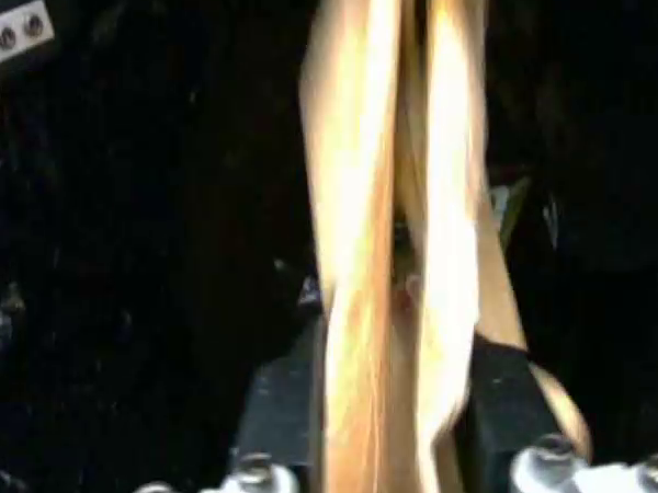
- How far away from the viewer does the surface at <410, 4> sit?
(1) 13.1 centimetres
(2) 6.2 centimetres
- 1
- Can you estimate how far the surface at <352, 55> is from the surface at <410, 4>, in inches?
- 0.6 inches
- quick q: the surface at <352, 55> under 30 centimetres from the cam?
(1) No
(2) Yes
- 2
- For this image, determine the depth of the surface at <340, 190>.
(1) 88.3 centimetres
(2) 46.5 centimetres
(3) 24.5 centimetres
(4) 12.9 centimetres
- 4
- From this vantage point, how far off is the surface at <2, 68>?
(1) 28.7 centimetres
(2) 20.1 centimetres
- 2
